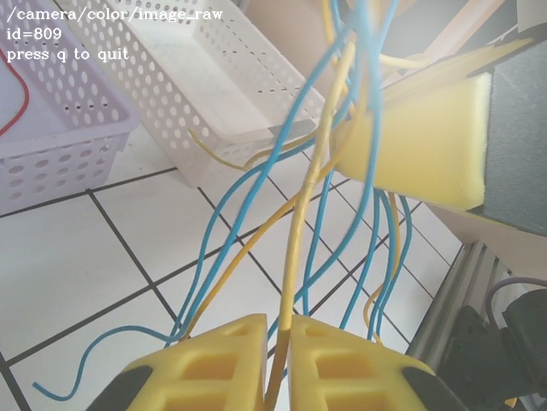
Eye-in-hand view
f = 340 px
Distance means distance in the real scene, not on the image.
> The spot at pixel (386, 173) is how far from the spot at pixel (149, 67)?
30.0 centimeters.
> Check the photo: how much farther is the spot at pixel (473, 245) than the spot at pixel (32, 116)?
31.7 centimeters.
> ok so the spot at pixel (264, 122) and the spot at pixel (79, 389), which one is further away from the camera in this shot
The spot at pixel (264, 122).
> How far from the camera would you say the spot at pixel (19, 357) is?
20.0 centimeters.
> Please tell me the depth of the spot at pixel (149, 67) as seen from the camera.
32.2 centimeters.
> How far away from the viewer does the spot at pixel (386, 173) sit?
9.4 centimeters.
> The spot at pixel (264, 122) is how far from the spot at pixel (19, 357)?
38.8 centimeters.
